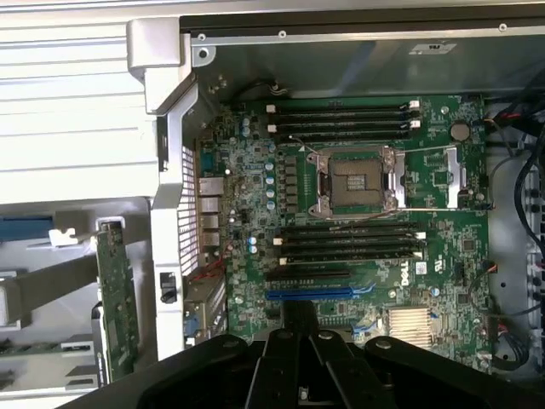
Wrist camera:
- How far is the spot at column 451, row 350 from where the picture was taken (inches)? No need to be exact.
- 14in
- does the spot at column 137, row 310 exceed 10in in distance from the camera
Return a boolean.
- true
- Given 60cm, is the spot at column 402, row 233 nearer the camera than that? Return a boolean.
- true
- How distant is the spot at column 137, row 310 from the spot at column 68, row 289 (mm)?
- 80mm
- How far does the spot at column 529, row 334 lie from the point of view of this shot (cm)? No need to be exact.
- 36cm
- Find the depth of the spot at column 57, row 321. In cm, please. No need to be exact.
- 37cm
